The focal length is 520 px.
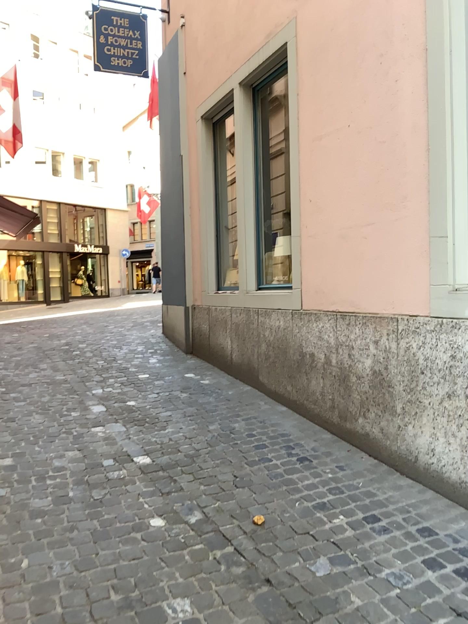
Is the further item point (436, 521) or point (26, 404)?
point (26, 404)

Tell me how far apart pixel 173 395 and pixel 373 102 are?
9.61ft

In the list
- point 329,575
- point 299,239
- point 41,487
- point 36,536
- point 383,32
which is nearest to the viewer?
point 329,575

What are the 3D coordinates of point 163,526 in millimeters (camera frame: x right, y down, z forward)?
(-352, 1061, 2555)

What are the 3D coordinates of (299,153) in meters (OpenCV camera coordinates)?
(0.52, -1.25, 4.14)

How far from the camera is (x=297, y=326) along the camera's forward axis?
425 centimetres

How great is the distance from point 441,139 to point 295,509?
2126 mm

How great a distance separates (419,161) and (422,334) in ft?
3.25

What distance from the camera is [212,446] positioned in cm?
357

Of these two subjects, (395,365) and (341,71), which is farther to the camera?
(341,71)

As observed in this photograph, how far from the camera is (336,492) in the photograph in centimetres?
291

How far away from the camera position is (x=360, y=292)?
3.53 m

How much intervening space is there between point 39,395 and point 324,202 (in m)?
2.93

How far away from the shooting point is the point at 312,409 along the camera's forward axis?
13.3 feet

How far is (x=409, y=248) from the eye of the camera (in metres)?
3.10

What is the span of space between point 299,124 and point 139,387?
9.03ft

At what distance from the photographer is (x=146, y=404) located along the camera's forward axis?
14.6 ft

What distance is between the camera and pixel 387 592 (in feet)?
6.86

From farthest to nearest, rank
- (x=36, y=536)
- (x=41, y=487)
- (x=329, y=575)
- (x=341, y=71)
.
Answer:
1. (x=341, y=71)
2. (x=41, y=487)
3. (x=36, y=536)
4. (x=329, y=575)

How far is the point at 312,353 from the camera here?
4.05 m

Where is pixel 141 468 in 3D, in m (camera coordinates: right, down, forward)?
(-0.58, 0.97, 3.21)

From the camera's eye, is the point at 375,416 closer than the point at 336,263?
Yes

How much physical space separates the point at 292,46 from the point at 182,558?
376 centimetres
